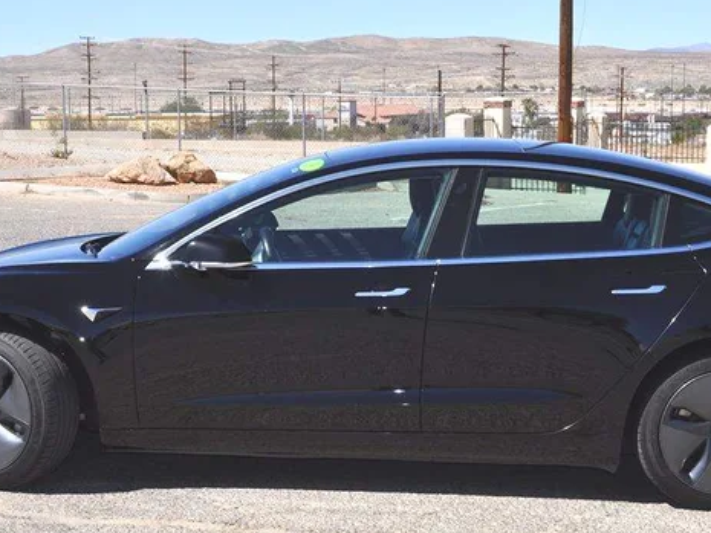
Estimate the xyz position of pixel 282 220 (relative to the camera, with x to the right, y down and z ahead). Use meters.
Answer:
(-0.32, -0.20, 6.41)

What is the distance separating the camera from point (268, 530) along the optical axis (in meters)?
5.86

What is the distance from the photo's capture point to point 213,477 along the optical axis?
264 inches

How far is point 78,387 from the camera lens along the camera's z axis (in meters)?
6.39

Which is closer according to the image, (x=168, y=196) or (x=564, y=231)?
(x=564, y=231)

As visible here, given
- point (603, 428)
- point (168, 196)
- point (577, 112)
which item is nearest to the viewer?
point (603, 428)

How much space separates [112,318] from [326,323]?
0.91 meters

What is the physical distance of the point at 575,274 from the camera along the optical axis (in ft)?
20.3

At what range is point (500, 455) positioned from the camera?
625 cm

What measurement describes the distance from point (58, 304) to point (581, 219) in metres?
2.28

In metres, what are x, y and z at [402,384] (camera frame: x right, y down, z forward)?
(0.20, 0.49, 6.18)

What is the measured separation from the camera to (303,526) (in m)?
5.93

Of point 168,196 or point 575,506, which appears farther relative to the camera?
point 168,196

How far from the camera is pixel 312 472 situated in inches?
267

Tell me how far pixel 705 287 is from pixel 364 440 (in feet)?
5.11

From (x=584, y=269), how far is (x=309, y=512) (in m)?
1.53

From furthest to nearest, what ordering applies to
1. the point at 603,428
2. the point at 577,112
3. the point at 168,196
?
the point at 577,112, the point at 168,196, the point at 603,428

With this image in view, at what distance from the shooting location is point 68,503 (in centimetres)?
624

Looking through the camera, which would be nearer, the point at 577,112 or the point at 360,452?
the point at 360,452

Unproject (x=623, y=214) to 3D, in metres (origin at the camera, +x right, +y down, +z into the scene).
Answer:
(1.14, -0.22, 6.33)

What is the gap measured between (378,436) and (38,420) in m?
1.43

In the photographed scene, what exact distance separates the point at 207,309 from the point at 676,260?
1978mm

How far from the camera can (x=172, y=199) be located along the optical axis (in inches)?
995
